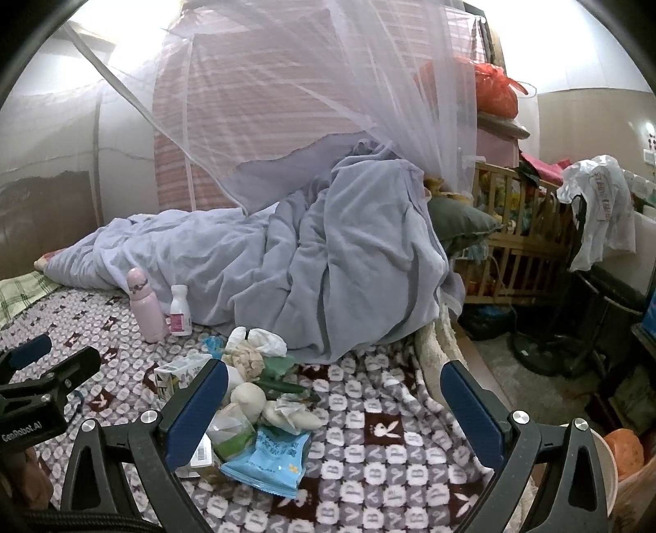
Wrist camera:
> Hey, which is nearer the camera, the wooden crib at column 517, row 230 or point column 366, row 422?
Point column 366, row 422 is closer to the camera.
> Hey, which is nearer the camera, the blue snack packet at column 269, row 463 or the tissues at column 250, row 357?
The blue snack packet is closer to the camera.
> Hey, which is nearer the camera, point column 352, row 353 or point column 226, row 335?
Point column 352, row 353 is closer to the camera.
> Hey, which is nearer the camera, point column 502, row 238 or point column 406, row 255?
Point column 406, row 255 is closer to the camera.
